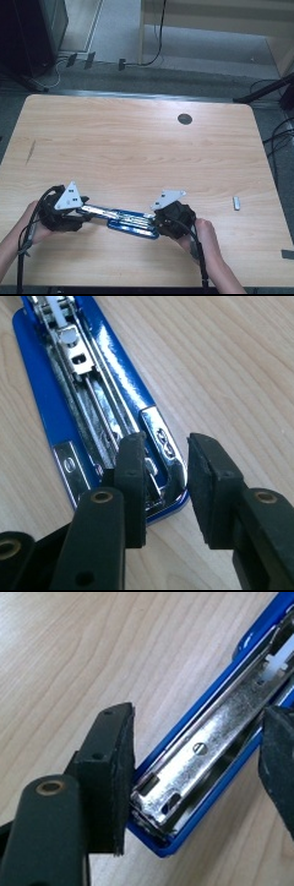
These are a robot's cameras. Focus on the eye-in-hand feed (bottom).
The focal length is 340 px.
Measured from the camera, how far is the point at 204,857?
0.412ft

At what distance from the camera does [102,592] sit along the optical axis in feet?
0.595

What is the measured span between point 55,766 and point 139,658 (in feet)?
0.210

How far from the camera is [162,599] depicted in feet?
0.568

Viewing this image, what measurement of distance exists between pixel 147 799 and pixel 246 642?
8.4 cm

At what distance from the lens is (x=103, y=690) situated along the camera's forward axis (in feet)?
0.521

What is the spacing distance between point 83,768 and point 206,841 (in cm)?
7.0

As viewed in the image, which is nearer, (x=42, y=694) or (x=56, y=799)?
(x=56, y=799)

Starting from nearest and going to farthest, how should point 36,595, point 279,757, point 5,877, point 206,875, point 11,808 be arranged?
point 5,877
point 279,757
point 206,875
point 11,808
point 36,595

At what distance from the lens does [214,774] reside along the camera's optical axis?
0.126m

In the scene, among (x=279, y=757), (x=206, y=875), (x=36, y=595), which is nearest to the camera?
(x=279, y=757)

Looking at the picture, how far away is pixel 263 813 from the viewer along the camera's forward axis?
12.7 centimetres

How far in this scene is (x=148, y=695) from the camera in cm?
15.4

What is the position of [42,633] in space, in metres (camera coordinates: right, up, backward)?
(-0.054, 0.056, -0.177)

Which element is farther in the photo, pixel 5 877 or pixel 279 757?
pixel 279 757

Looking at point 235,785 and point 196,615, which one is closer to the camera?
point 235,785

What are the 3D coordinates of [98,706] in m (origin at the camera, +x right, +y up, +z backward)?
(-0.022, 0.015, -0.157)

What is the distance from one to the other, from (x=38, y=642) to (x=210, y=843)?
13.0 cm

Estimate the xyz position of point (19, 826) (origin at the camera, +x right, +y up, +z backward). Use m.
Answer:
(-0.023, -0.016, -0.064)

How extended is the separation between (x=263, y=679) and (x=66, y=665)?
94mm

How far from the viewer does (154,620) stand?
0.169 metres

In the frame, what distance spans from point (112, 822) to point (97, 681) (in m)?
0.095

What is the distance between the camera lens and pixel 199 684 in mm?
152
